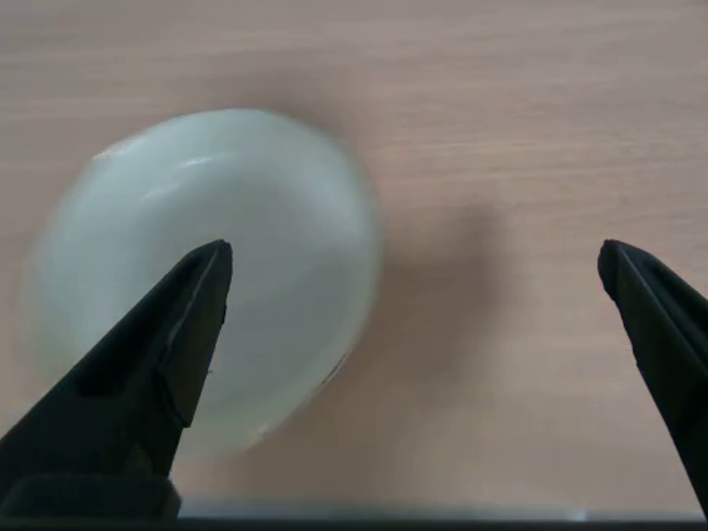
Question: What's the camera depth reading for the point at (617, 375)? Reply in plain English.
Answer: About 0.154 metres from the camera.

Question: Let me know the depth of the point at (117, 263). Reply in plain English.
Answer: The point at (117, 263) sits about 0.200 metres away.

Question: Can you estimate how far the point at (528, 463) is from the point at (592, 429)? Reply in plain English.
Answer: Straight line: 0.023 metres.

Question: Assess if the point at (528, 463) is at a larger distance from the camera than the point at (264, 266). Yes or no?
Answer: No.

Question: What's the camera's distance to the point at (592, 429)? Reply in plain English.
Answer: It's 0.149 metres away.

Question: does the point at (568, 112) sit closer to the lens than the point at (561, 450) does
Yes or no?
Answer: No.

Question: So how far is the point at (117, 263) from the point at (561, 450)? Reply in plain English.
Answer: 0.178 metres

Question: Work out how far the point at (617, 375) is from the point at (568, 112). Reply in plain English.
Answer: I get 0.111 metres.

